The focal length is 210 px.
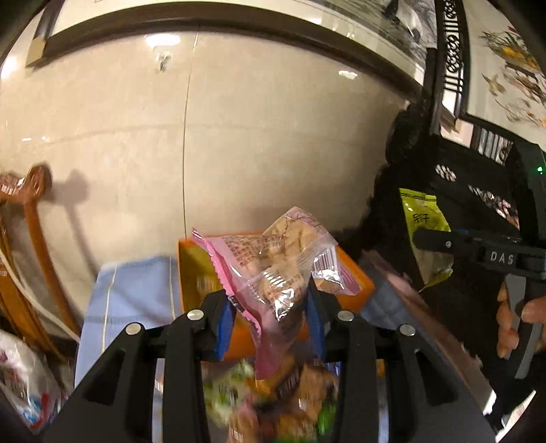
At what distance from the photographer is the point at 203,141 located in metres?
0.377

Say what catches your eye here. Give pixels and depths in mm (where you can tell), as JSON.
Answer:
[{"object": "open orange box", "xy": [191, 269], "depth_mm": 407}, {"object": "beige tiled wall", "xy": [239, 136], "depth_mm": 395}, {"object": "white plastic bag", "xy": [24, 382]}, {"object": "carved wooden chair", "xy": [40, 240]}, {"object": "light blue cloth", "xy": [133, 299], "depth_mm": 359}, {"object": "green packet", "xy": [422, 218], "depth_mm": 158}]

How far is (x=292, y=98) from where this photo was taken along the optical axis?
1.254 ft

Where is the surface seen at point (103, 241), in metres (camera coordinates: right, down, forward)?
(-0.413, 0.042, 0.399)

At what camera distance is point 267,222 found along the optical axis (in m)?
0.527

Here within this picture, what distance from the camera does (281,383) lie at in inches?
10.36

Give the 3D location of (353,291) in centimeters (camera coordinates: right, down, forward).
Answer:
(5.2, 4.2, 12.0)

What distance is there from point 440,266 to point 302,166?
0.383 m

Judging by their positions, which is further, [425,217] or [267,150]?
[267,150]

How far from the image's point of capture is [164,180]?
390 mm

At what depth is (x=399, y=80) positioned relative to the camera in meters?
0.395

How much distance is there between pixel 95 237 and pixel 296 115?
1.824ft

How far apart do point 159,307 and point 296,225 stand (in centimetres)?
37.9

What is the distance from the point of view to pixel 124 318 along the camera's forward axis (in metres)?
0.315

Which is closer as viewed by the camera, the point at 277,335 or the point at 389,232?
the point at 277,335

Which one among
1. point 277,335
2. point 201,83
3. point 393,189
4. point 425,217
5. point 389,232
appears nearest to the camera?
point 277,335

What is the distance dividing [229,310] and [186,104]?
1.257 feet

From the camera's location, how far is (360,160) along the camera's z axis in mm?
519
